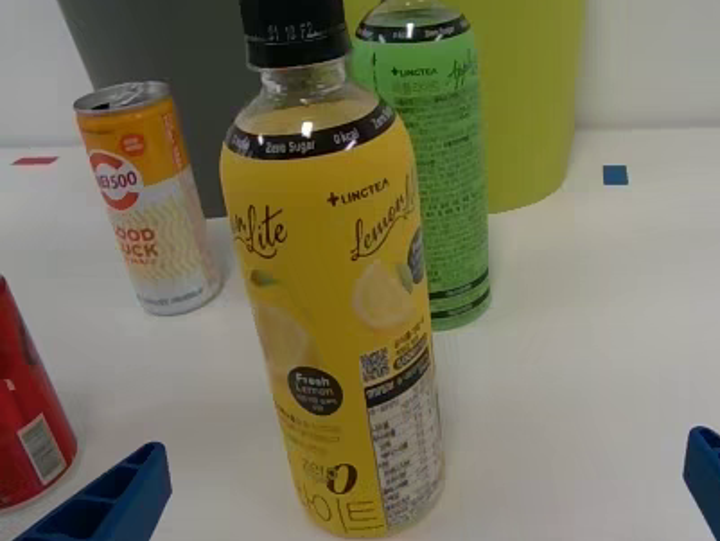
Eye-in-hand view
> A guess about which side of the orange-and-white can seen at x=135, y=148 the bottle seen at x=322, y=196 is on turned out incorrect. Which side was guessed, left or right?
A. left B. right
A
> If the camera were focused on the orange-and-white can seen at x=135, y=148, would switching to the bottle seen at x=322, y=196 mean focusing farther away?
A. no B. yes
A
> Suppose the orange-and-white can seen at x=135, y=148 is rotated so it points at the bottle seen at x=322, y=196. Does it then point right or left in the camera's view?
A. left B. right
B
